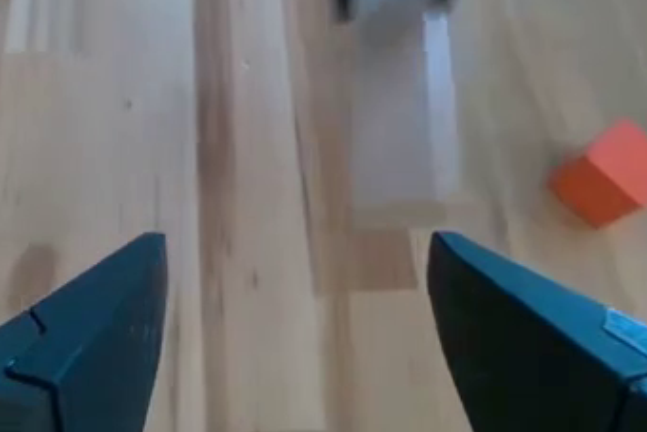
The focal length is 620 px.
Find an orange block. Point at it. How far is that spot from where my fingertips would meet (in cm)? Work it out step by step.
Where the fingertips would meet: at (306, 257), depth ≈ 10.9 cm
Orange block: at (607, 181), depth ≈ 24.7 cm
Ahead = object depth - fingertip depth = 24.7 - 10.9 = 13.8 cm
Right of the fingertips ≈ 13.5 cm
Down from the fingertips ≈ -0.7 cm
Straight-line distance = √(ahead² + right² + down²) = √(13.8² + 13.5² + (-0.7)²) = 19.3 cm
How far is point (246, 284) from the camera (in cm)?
24.3
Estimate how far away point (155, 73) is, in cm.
28.4
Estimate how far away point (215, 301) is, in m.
0.24
